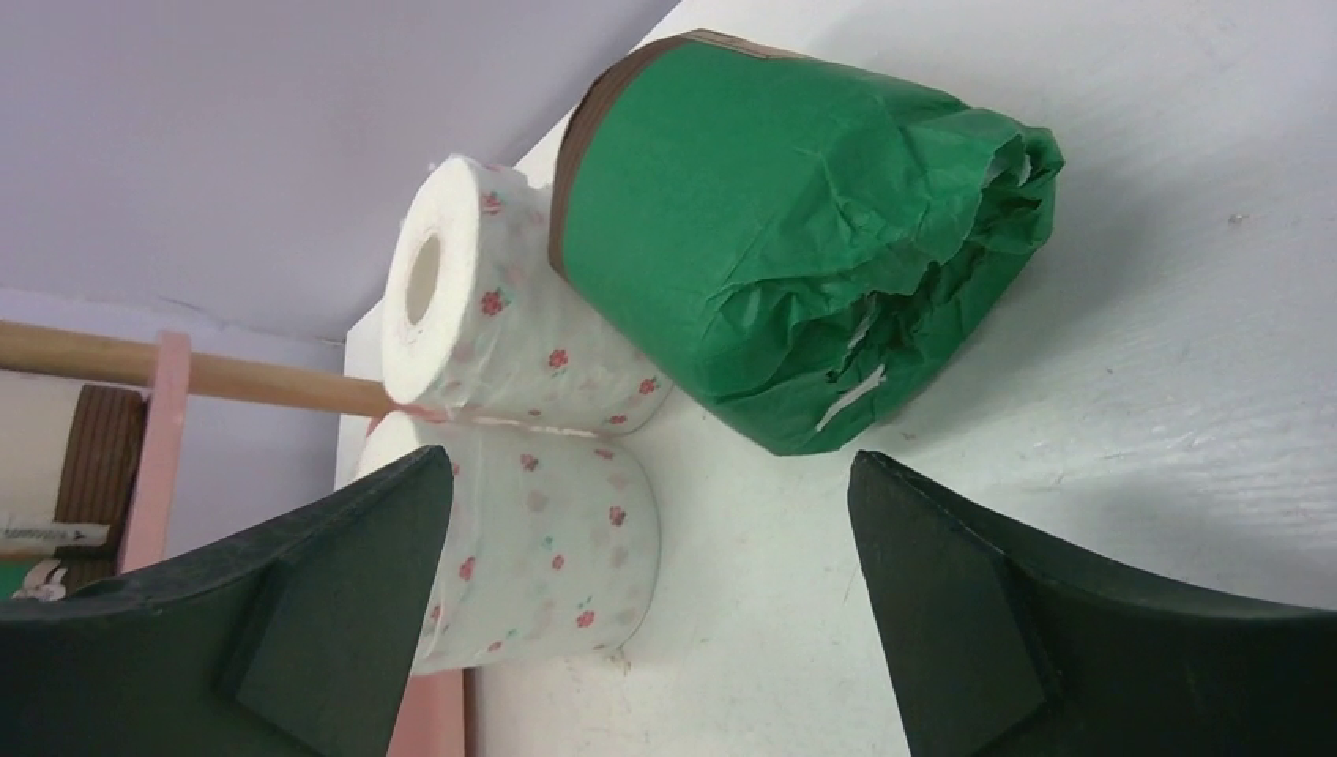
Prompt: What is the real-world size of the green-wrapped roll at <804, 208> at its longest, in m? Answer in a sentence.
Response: Based on the photo, the length of the green-wrapped roll at <804, 208> is estimated at 0.144m.

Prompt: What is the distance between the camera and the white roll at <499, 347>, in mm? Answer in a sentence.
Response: The white roll at <499, 347> sits 278mm from the camera.

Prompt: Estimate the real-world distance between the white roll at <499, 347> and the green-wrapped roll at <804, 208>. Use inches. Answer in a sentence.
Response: The white roll at <499, 347> and the green-wrapped roll at <804, 208> sit about 6.1in from each other.

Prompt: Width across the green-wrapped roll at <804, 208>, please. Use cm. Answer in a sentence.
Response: Edge to edge, the green-wrapped roll at <804, 208> spans 9.7cm.

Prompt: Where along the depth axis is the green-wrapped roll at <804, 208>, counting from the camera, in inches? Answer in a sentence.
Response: The green-wrapped roll at <804, 208> appears at a camera distance of 6.4in.

